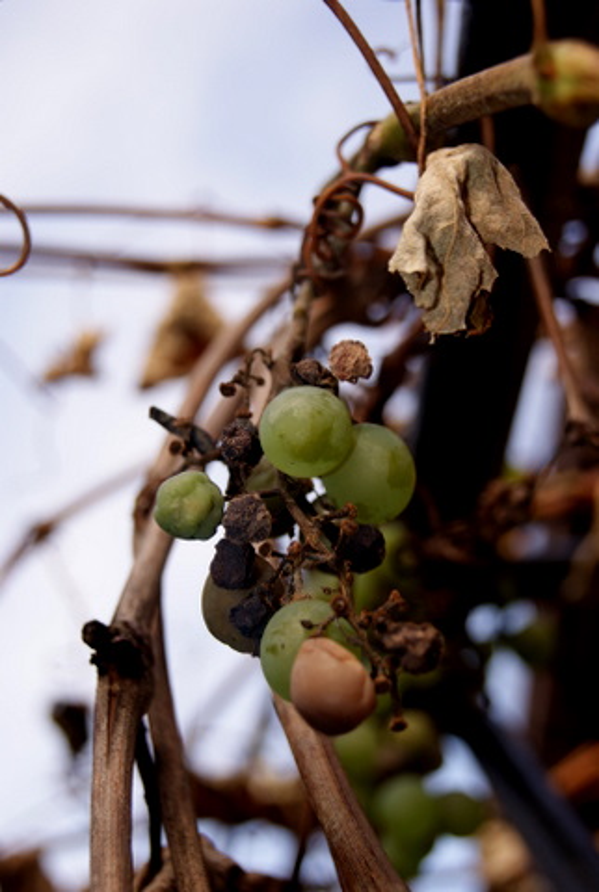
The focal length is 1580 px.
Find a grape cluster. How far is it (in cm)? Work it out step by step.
Position in the image: (322, 536)
Endpoints: (292, 372), (333, 733)
Size in the image = sqrt((333 - 292)^2 + (733 - 372)^2) = 363 px
True size: about 5.5 cm
Depth = focal length * true size / size in the image = 1580 * 5.5 / 363 = 23.9 cm
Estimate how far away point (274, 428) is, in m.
0.241
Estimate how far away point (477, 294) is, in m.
0.246
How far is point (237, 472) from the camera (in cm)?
24.7
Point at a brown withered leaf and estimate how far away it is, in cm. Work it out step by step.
Position in the image: (462, 236)
Endpoints: (436, 335), (482, 147)
Size in the image = sqrt((482 - 436)^2 + (335 - 147)^2) = 194 px
True size: about 3.0 cm
Depth = focal length * true size / size in the image = 1580 * 3.0 / 194 = 24.4 cm
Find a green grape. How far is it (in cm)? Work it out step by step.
Position in the image: (374, 474)
Endpoints: (361, 523), (386, 428)
Size in the image = sqrt((386 - 361)^2 + (523 - 428)^2) = 98 px
True size: about 1.6 cm
Depth = focal length * true size / size in the image = 1580 * 1.6 / 98 = 25.8 cm
